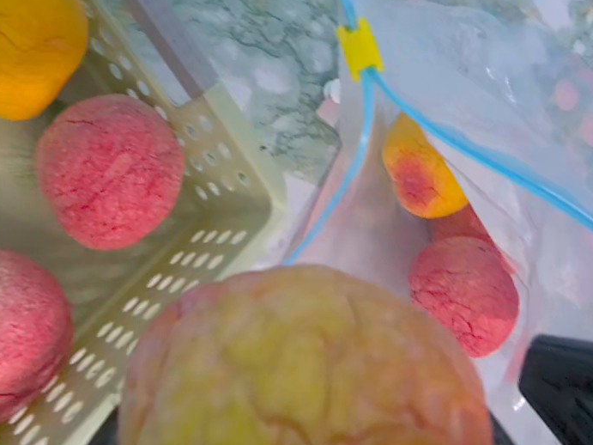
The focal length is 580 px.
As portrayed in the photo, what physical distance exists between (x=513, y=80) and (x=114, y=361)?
1.266 feet

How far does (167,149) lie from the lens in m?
0.27

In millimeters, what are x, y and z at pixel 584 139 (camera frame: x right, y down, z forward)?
(259, -73, 517)

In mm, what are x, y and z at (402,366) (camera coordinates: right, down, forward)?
(13, 16, 77)

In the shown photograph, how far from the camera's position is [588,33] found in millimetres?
563

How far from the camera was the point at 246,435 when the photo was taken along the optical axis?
7.3 centimetres

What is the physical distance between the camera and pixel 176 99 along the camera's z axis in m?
0.29

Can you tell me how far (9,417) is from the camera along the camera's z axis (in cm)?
25.0

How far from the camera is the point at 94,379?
246 millimetres

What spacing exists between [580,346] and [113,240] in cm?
18.4

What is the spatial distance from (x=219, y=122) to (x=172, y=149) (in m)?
0.03

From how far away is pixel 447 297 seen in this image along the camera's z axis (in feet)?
1.13

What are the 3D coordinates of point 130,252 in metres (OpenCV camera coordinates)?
(-0.088, 0.012, 0.314)

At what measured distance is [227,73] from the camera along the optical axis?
0.35 metres

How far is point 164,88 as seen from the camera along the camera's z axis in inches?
11.63

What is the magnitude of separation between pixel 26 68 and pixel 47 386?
131mm

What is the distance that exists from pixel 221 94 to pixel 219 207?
0.07m
